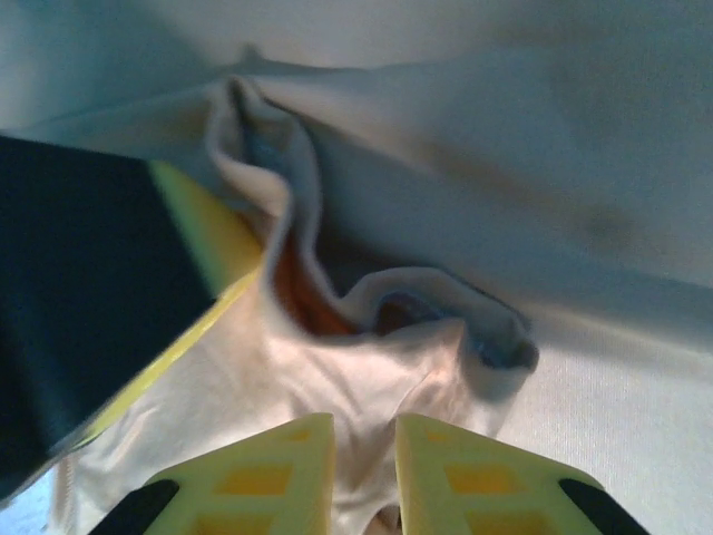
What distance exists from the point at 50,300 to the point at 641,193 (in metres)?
0.114

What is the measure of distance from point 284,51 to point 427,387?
0.091m

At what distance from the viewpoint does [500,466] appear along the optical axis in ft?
0.226

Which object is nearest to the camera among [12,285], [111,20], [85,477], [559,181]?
[12,285]

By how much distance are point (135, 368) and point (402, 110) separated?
79 mm

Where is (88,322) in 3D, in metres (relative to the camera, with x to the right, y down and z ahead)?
(-0.048, 0.009, 0.077)

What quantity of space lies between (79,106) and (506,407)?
0.164 m

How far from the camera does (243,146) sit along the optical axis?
11.6cm

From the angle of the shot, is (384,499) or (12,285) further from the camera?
(384,499)

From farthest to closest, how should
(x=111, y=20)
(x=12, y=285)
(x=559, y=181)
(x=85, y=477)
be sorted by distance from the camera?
(x=85, y=477)
(x=111, y=20)
(x=559, y=181)
(x=12, y=285)

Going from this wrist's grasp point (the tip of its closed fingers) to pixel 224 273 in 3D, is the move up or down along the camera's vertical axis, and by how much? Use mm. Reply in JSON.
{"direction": "up", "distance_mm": 34}

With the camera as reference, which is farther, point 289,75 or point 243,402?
point 243,402

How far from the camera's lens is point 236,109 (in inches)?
4.65

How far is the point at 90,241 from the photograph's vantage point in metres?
0.082

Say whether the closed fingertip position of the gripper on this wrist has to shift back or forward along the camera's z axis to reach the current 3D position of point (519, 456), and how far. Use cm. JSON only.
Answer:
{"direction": "back", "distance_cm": 2.4}

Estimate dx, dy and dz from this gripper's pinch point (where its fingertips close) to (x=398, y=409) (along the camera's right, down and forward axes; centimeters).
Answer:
(0.8, -0.2, 1.1)

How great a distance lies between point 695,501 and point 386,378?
0.079 m

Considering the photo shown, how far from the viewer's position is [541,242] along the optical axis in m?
0.099

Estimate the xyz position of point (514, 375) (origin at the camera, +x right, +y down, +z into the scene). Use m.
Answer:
(0.037, 0.024, 0.103)

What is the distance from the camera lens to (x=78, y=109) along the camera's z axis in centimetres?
14.7

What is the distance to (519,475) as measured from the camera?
0.212 ft

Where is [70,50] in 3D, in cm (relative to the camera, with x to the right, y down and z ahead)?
(-9.3, -7.2, 14.0)

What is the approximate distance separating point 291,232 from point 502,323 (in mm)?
56

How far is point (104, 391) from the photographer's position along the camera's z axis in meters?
0.074

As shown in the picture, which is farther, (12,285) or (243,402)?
(243,402)

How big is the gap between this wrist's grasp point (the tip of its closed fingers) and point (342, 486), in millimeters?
25

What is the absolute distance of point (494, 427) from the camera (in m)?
0.112
